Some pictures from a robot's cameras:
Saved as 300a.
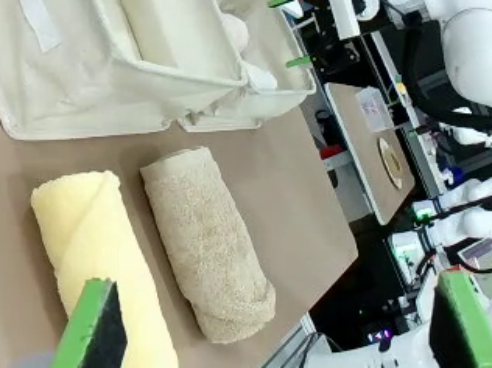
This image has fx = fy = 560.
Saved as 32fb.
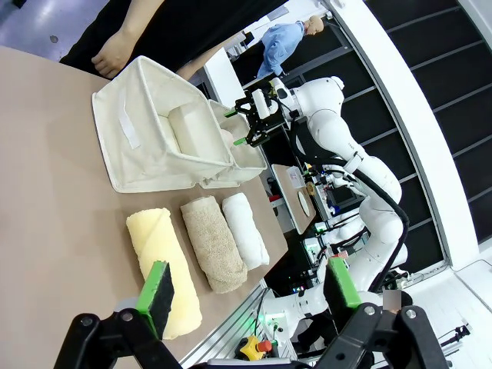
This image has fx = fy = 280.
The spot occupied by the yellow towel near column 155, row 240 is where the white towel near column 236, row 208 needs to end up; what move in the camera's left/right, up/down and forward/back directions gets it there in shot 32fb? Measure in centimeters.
Left 11.7 centimetres / down 2.7 centimetres / back 36.1 centimetres.
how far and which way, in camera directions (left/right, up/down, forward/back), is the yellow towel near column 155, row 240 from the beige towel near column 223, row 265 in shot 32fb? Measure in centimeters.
Left 9.7 centimetres / up 7.7 centimetres / back 14.1 centimetres.
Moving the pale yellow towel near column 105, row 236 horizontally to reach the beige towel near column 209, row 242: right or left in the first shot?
Right.
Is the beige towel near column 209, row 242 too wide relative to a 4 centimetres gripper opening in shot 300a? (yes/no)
Yes.
